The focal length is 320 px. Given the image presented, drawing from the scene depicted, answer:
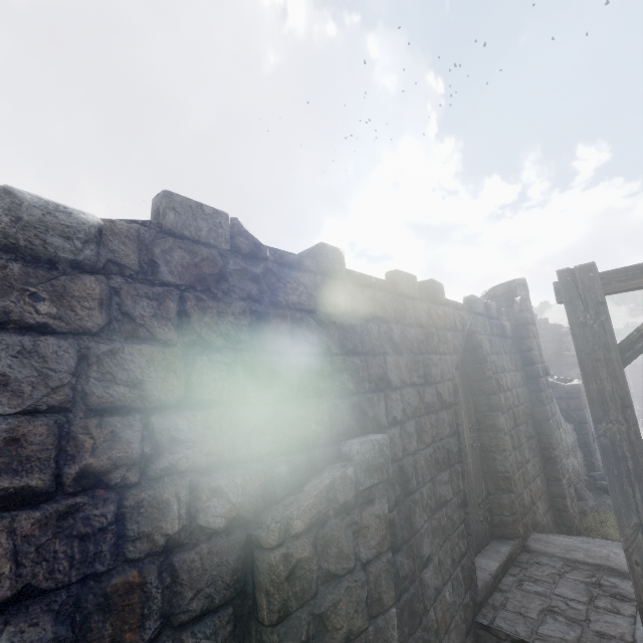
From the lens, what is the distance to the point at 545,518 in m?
7.37

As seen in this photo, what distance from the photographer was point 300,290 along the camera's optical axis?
311cm

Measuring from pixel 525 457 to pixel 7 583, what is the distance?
869cm

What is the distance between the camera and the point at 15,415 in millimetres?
1563

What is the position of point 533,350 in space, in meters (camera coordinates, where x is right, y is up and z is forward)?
(5.69, -0.77, 8.61)

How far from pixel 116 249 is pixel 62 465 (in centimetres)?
127

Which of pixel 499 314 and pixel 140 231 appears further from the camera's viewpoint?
pixel 499 314

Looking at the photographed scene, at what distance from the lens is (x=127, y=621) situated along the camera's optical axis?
1709 mm

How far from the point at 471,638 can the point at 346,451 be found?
12.9ft

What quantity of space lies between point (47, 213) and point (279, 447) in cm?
218

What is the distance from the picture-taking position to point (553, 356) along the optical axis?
68.8 feet

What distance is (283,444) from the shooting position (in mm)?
2639

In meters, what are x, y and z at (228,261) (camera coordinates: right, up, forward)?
(-0.76, 0.49, 2.62)

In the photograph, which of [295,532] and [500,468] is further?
[500,468]

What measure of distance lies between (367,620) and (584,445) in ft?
43.9

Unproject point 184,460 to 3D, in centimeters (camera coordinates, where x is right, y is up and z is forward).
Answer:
(-88, -90, 207)

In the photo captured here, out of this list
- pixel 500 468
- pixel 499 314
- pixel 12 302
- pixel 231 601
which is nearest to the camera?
pixel 12 302

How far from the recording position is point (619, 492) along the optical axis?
257 cm

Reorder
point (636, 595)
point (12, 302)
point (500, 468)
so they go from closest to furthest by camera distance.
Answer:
point (12, 302) < point (636, 595) < point (500, 468)

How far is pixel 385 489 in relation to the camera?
2992mm

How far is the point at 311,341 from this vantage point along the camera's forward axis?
307 centimetres

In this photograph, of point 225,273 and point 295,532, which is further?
point 225,273

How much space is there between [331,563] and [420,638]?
207 cm
